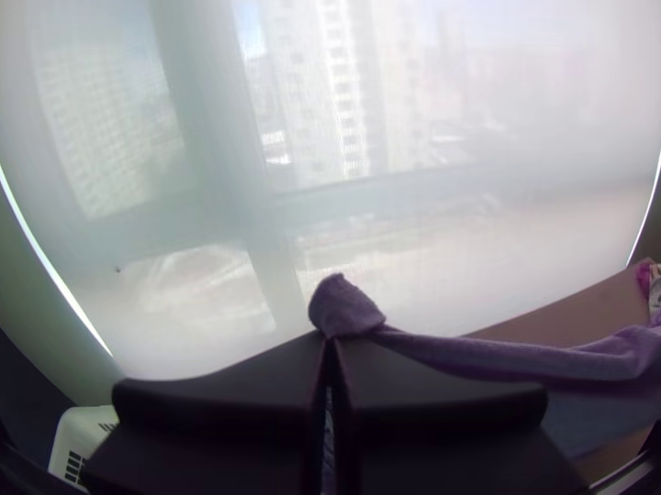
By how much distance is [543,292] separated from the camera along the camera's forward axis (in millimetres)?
850

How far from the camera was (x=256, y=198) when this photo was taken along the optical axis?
1.980 ft

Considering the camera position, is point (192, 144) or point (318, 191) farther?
point (318, 191)

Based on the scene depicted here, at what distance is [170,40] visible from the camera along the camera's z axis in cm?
40.6

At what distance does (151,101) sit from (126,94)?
5.6 centimetres

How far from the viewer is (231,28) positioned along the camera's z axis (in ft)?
1.369

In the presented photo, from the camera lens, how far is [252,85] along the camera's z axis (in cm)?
48.4

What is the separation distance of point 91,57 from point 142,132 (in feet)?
0.655

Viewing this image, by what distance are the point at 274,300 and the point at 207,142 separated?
395 mm

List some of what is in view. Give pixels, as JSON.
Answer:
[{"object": "t-shirt", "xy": [345, 308]}]

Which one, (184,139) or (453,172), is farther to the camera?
(453,172)

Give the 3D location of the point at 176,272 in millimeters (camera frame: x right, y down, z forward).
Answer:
(-345, 55, 651)

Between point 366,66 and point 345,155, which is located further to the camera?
point 345,155

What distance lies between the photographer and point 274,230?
650mm

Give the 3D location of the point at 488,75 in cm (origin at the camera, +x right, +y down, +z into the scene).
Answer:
(31.5, -34.4, 50.6)

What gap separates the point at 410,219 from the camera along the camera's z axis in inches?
26.90

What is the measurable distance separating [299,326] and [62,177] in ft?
2.249

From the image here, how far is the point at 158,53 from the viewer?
0.414 m
